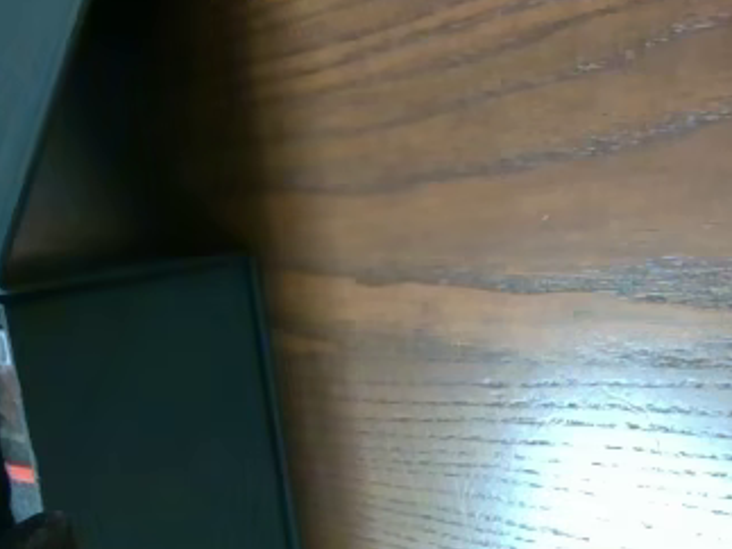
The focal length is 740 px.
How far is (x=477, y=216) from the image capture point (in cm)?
18.4

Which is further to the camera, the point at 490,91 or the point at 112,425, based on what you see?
the point at 112,425

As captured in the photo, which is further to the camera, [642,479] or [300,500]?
[300,500]

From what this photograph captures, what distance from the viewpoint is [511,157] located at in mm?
176

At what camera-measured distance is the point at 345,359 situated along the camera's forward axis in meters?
0.224

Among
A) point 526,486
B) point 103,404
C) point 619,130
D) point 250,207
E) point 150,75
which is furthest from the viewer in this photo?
point 150,75

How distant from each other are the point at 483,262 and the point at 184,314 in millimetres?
94

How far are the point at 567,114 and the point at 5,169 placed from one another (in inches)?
5.98

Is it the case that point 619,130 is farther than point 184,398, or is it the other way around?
point 184,398

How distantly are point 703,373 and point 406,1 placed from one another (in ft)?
0.379

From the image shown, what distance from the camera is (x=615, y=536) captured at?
6.79 inches

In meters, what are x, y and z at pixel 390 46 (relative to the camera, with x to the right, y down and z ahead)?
(0.007, -0.059, 0.194)

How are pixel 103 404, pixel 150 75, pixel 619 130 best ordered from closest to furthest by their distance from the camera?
1. pixel 619 130
2. pixel 103 404
3. pixel 150 75

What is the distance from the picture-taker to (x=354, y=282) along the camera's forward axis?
0.710 ft

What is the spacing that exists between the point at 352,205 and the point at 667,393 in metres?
0.100

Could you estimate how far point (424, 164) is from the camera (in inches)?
7.59

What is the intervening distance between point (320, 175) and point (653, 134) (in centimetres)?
9.9

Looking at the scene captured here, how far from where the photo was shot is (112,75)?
28.2 centimetres

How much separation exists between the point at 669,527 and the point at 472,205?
90mm

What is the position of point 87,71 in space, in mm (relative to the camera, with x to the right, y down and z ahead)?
(-106, -77, 292)

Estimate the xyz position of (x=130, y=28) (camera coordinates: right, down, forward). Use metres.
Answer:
(-0.083, -0.087, 0.269)

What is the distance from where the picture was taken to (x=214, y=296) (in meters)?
0.232

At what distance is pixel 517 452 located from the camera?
0.188 m
